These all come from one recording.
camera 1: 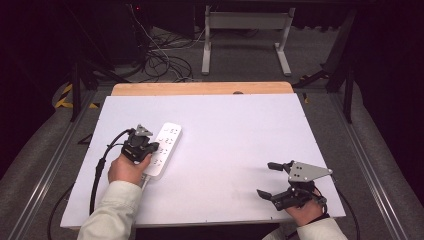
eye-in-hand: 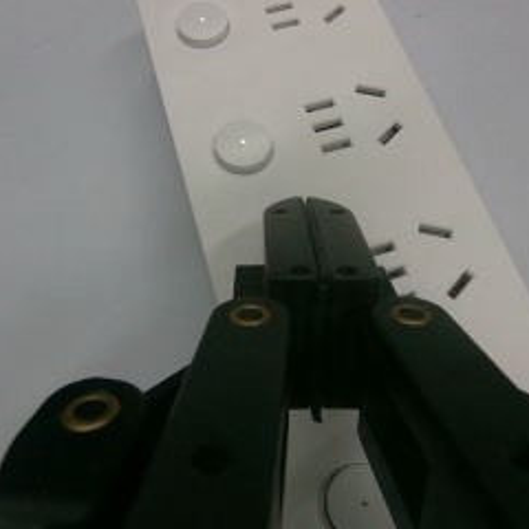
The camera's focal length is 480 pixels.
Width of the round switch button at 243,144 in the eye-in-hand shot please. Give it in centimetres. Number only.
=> 1.4
